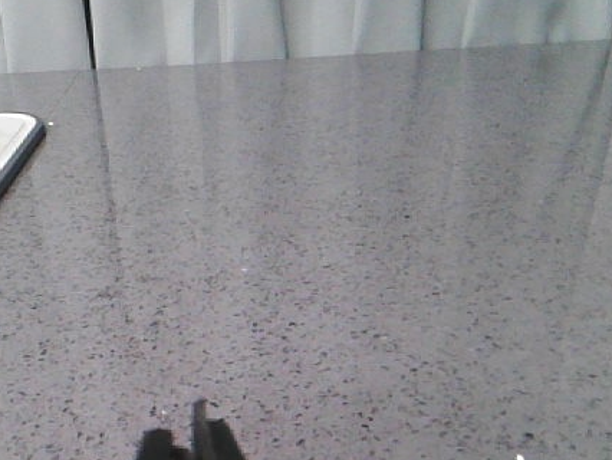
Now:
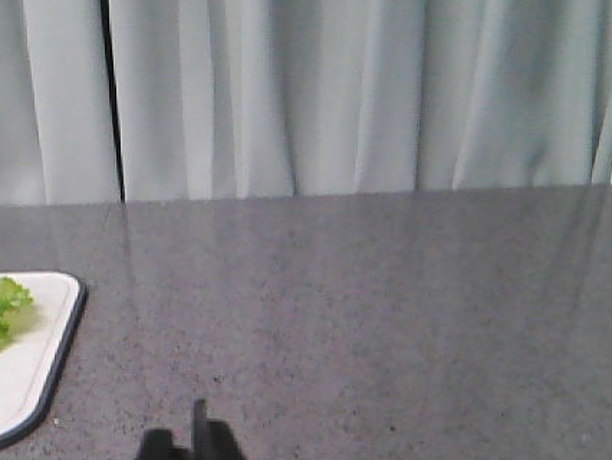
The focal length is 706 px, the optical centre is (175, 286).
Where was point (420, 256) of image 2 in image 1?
[430, 95]
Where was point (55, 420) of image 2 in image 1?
out of view
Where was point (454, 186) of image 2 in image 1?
[463, 44]
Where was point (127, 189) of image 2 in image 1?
[98, 55]
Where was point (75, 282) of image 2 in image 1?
[31, 118]
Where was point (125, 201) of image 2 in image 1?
[96, 69]
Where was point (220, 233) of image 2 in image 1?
[202, 87]
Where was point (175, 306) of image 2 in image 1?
[148, 138]
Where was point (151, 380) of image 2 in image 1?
[115, 191]
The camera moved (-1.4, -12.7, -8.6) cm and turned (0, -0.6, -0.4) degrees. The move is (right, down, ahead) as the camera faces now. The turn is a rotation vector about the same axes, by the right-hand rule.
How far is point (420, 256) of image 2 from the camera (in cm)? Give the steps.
Same point in image 1: (430, 95)
Lens distortion: small
Without the rotation = (430, 95) rotated by (0, 0.6, 0.4) degrees = (440, 96)
Shift in y = 96 - 256 = -160 px
Pixels from centre = 96 - 286 = -190 px
Depth = (focal length * move down - pixels from centre * move ahead) / shift = (706 * (-12.7) - (-190) * (-8.6)) / (-160) = (-8966.2 - 1634) / (-160) = -10600.2 / (-160) = 66.3 cm
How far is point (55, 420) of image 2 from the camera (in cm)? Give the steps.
Same point in image 1: out of view, so can't triangulate
Depth ~ 48.6 cm
